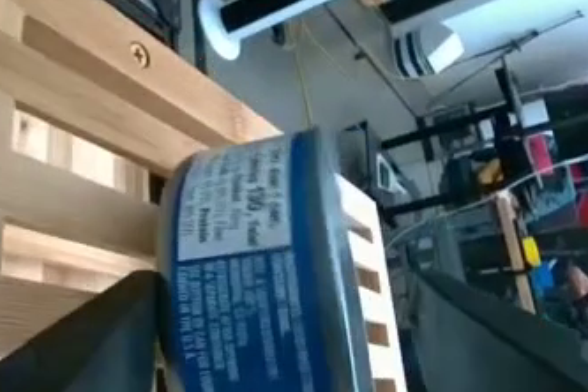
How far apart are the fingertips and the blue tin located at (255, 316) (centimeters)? 1.5
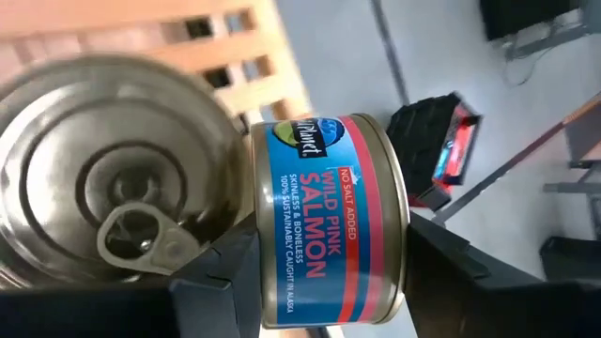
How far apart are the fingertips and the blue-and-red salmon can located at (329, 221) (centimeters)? 2.6
